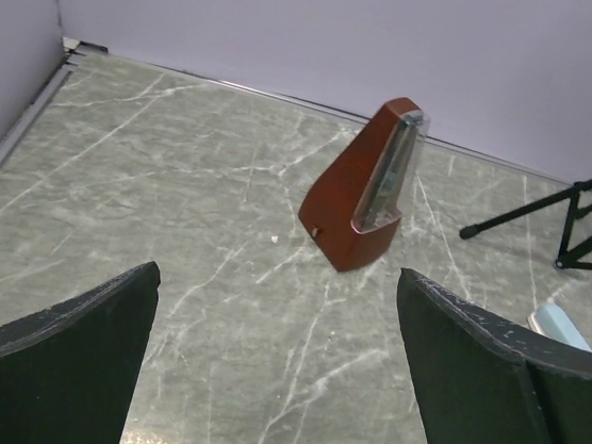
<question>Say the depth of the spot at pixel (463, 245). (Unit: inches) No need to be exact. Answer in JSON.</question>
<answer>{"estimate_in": 24}</answer>
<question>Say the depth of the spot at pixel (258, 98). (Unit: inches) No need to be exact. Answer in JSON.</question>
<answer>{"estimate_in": 27}</answer>
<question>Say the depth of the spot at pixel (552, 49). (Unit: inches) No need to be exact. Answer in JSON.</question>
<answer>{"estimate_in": 25}</answer>
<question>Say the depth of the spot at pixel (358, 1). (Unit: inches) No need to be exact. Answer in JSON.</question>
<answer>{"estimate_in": 23}</answer>
